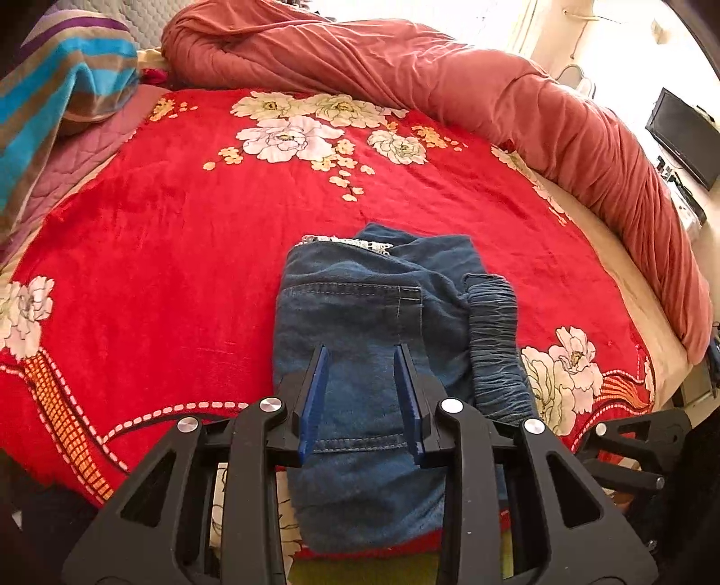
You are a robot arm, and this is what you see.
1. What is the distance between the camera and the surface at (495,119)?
Close to 52.6 centimeters.
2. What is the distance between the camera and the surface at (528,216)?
Close to 38.7 centimeters.
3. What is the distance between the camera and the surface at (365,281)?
Close to 16.4 centimeters.
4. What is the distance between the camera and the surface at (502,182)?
Close to 44.0 centimeters.
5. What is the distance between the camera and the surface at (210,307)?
Close to 18.4 centimeters.
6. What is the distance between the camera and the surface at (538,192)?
Close to 46.3 centimeters.
